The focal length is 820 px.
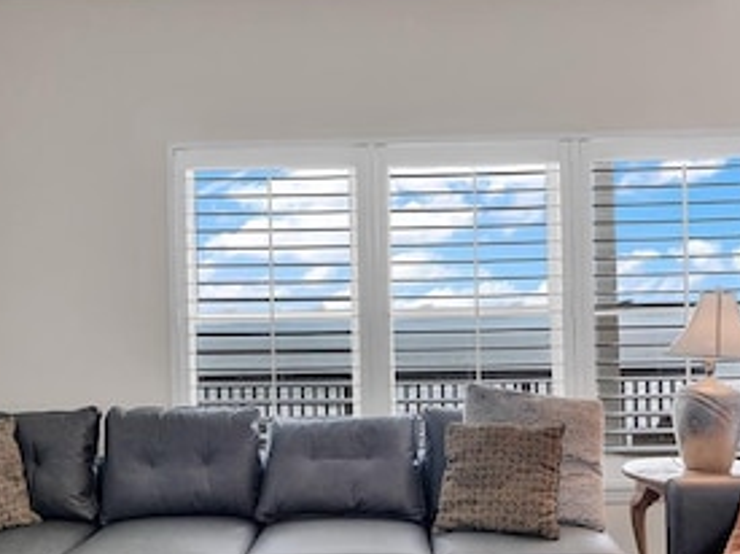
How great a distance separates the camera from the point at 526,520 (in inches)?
114

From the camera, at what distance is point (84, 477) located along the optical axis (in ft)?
10.5

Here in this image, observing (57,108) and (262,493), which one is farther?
(57,108)

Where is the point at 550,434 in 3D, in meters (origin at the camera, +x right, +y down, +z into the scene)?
(0.66, 0.59, 3.04)

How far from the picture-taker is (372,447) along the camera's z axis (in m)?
3.25

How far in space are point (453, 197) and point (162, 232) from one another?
53.5 inches

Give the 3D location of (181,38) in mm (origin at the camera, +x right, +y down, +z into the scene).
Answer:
(-880, -1098, 3884)

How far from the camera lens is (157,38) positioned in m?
3.88

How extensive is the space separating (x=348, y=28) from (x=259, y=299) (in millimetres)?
1319

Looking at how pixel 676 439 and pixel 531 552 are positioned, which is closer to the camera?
pixel 531 552

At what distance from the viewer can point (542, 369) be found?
3.78 metres

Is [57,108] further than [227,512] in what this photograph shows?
Yes

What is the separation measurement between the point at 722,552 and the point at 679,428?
68cm

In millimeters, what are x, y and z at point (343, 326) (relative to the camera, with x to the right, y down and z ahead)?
(-128, 237, 3815)

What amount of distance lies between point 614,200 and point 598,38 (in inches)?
29.0

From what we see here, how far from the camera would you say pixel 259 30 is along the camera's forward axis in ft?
12.7

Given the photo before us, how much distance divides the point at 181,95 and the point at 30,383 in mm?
1522

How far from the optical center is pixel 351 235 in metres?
3.83

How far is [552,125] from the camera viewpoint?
3.85m

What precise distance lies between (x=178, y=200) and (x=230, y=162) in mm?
298

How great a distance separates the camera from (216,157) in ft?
12.7
